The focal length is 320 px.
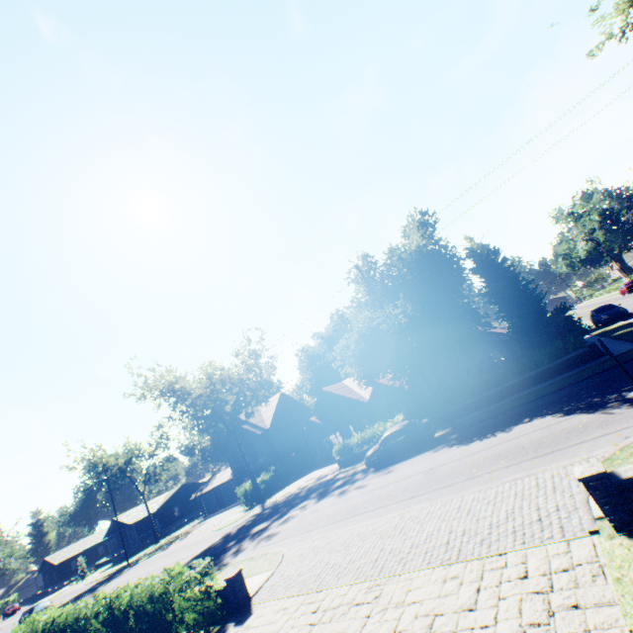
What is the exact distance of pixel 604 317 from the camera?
27.1m

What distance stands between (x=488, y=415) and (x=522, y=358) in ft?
16.7

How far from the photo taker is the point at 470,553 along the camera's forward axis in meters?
6.69

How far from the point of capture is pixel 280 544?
1441cm

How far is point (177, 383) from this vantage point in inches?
1436

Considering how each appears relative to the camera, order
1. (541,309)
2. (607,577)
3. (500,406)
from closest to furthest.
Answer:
(607,577), (500,406), (541,309)

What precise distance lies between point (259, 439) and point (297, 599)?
36.3 metres

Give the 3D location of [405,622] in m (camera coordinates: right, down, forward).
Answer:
(1.60, 5.54, 5.73)

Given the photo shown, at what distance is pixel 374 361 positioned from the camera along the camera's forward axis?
23.5m

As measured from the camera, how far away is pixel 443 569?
6.65 meters

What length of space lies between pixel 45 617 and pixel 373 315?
25.9m

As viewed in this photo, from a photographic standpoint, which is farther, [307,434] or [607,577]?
[307,434]

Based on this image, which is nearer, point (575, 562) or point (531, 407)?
point (575, 562)

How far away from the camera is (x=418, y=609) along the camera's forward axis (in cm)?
586

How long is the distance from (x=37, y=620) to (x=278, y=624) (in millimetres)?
18123

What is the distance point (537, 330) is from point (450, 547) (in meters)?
18.6

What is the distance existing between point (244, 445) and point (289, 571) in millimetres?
36360

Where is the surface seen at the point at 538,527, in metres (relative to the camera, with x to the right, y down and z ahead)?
(4.44, 4.22, 6.32)

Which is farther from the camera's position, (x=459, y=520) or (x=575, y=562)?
(x=459, y=520)

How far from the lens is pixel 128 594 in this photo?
11375mm

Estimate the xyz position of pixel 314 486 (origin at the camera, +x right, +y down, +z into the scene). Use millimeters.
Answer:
(-196, 13440, 25078)

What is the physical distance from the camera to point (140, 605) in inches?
421

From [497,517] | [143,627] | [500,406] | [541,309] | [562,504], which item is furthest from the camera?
[541,309]
